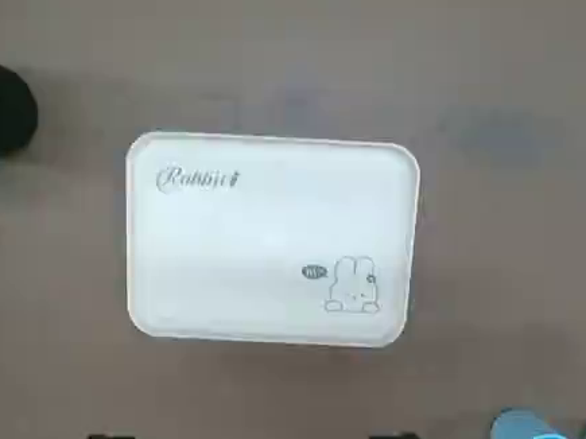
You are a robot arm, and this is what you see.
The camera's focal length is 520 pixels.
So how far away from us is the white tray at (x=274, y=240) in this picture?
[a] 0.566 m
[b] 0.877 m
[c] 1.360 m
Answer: [a]
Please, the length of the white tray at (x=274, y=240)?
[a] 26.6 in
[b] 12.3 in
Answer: [b]
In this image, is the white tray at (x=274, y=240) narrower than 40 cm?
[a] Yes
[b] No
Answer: [a]
